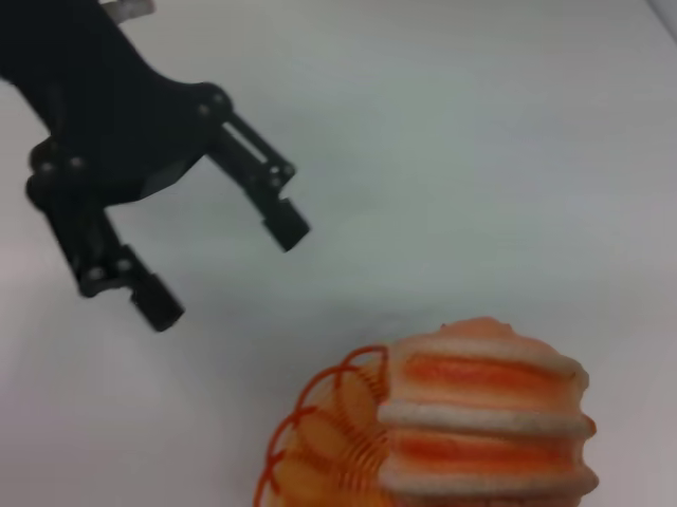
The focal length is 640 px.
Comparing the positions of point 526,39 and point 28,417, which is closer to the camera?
point 28,417

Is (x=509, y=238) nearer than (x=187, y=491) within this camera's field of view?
No

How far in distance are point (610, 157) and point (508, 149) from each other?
7.3cm

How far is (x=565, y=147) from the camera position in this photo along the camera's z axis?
18.46 inches

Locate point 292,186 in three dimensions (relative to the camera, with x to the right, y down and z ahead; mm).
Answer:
(-37, -48, 443)

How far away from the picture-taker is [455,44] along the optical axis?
534 mm

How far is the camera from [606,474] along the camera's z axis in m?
0.34

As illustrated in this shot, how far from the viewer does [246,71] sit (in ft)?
1.67

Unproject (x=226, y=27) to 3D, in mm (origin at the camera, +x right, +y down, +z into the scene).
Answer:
(-99, -191, 540)

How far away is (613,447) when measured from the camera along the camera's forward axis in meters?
0.34

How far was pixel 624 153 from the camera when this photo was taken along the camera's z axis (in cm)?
46.7

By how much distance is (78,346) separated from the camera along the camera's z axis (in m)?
0.37

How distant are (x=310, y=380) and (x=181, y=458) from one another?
7.8 centimetres

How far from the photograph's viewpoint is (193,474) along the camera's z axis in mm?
331

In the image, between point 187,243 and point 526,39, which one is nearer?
point 187,243

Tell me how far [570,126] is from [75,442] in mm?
393

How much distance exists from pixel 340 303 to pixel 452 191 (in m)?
0.12

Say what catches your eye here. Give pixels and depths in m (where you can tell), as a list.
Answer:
- bread (481, 424)
- basket (329, 445): 0.332 m
